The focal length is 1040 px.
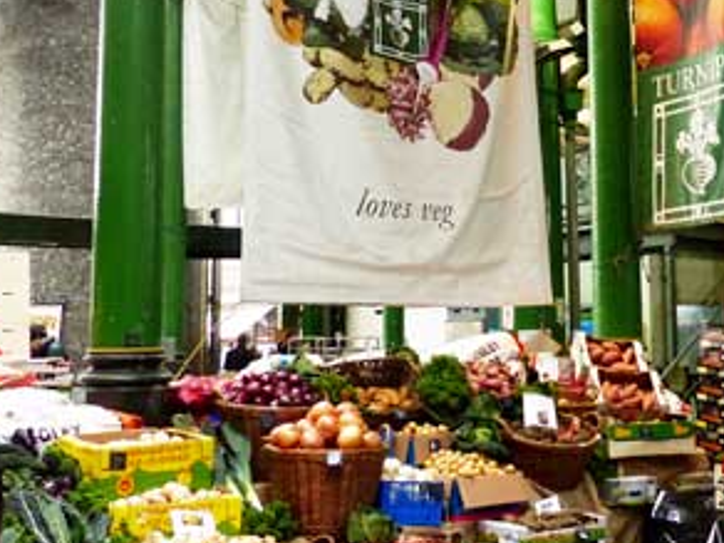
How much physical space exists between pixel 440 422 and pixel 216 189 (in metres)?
2.96

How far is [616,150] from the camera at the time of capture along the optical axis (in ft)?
25.3

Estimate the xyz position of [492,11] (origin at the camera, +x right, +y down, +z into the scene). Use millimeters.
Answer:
(760, -1532, 5984)

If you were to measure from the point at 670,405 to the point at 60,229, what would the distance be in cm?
448

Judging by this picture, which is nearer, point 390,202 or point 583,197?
point 390,202

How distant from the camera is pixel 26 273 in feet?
31.8

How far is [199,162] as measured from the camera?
7.72 m

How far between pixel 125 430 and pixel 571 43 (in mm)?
8341

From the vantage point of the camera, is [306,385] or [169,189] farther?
[169,189]

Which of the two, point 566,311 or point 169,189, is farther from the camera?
point 566,311

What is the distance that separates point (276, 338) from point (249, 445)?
27.6 feet

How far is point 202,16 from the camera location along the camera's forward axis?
795 centimetres

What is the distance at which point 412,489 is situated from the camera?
450 cm

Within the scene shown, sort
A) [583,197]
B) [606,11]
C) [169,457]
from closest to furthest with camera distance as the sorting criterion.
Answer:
[169,457], [606,11], [583,197]

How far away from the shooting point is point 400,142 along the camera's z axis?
5.54 m

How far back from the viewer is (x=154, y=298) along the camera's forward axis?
5.46 m

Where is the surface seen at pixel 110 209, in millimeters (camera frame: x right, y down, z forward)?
(-1227, -314, 5341)

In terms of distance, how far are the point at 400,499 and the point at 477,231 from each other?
6.01 ft

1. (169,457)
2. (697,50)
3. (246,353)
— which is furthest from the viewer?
(246,353)

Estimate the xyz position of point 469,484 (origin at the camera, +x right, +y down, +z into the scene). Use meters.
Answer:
(0.48, 0.94, 4.65)

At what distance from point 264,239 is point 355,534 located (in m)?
1.47

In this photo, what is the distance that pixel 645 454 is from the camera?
566cm

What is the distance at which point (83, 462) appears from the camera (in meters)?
4.18
